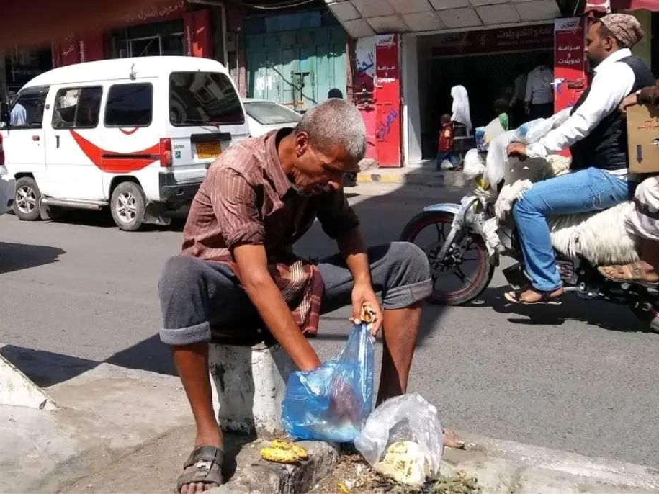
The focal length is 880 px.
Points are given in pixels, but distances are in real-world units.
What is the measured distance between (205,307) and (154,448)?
0.68 metres

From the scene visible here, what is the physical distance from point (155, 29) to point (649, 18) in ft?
33.6

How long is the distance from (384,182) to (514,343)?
9.63m

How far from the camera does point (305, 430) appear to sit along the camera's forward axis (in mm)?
3184

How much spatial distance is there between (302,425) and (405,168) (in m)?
12.7

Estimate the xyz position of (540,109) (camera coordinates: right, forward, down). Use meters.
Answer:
(3.67, 15.23, -2.38)

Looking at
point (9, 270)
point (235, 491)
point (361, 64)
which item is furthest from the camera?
point (361, 64)

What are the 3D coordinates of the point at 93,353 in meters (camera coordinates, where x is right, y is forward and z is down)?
(-1.44, 5.37, 0.65)

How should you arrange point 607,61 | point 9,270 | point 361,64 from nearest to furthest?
point 607,61 < point 9,270 < point 361,64

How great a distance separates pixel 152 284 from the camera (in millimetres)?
7442

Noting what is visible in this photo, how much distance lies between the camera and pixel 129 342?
5621 millimetres

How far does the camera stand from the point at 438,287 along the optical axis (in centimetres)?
635

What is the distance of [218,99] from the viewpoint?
10465 mm

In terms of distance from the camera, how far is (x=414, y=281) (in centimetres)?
340

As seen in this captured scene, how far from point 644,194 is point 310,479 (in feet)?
9.53

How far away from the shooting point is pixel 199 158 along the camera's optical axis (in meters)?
10.3

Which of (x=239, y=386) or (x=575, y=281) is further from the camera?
(x=575, y=281)

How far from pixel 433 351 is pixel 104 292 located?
316 centimetres

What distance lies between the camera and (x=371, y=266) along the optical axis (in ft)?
11.3

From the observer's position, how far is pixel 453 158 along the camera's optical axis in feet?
50.6

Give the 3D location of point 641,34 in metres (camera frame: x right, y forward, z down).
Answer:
(1.92, 5.39, -1.30)

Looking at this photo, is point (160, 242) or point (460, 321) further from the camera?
point (160, 242)

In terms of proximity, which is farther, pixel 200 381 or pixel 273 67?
pixel 273 67
